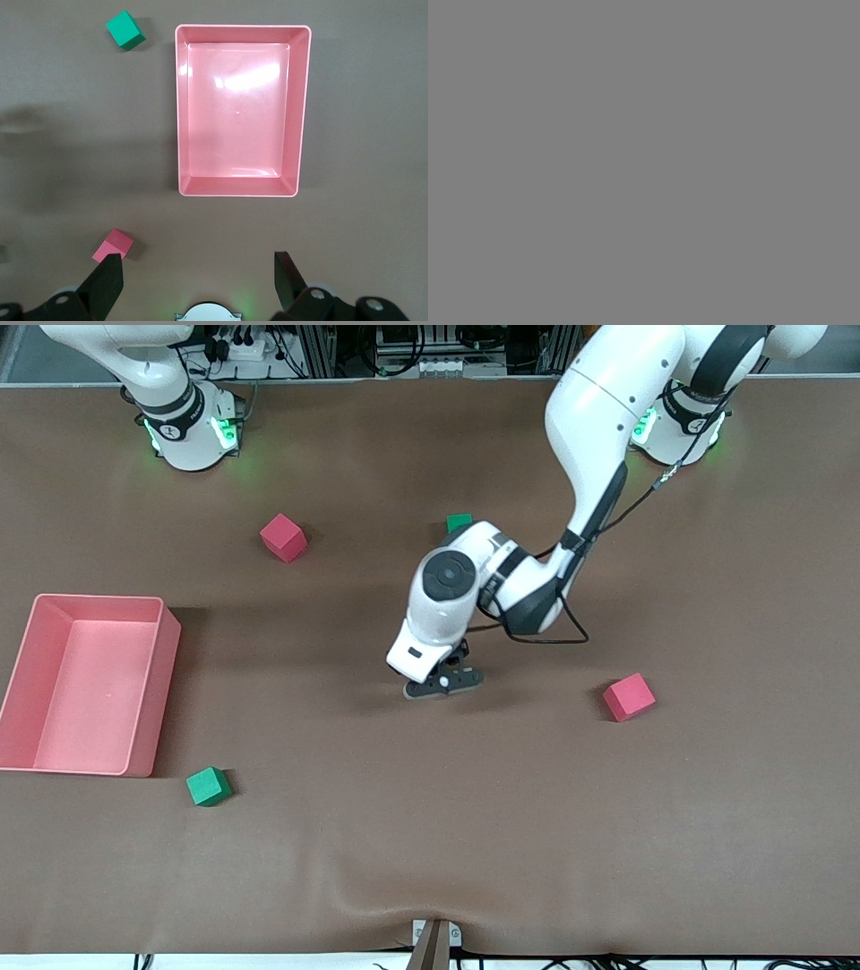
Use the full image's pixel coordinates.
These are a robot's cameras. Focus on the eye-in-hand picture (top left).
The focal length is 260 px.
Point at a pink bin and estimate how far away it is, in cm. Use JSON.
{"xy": [236, 190], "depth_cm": 54.8}
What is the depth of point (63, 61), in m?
0.558
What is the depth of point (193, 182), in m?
0.583
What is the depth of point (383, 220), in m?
0.641
